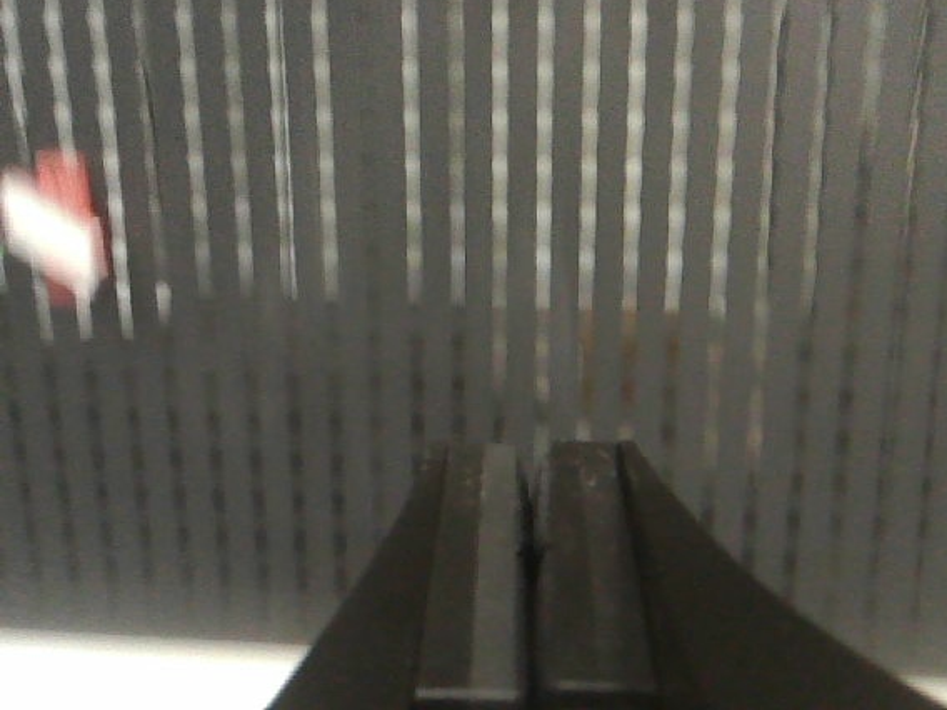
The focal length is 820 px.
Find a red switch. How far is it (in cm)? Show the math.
Pixel: (52, 227)
Opposite edges: (34, 165), (75, 307)
Apparent size = sqrt((75 - 34)^2 + (307 - 165)^2) = 148 px
Actual size ≈ 5.6 cm
Depth = focal length * actual size / apparent size = 820 * 5.6 / 148 = 31.0 cm
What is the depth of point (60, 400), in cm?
33.3
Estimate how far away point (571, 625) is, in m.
0.077
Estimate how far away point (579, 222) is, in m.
0.306
